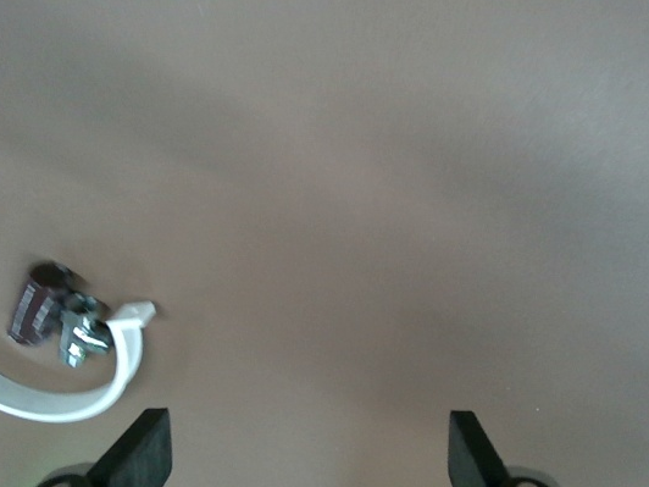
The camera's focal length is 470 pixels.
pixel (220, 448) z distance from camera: 0.428 m
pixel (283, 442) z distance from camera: 0.420 m
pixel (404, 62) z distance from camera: 0.284 m
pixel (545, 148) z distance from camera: 0.299 m
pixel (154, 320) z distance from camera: 0.373 m
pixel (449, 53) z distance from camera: 0.280 m
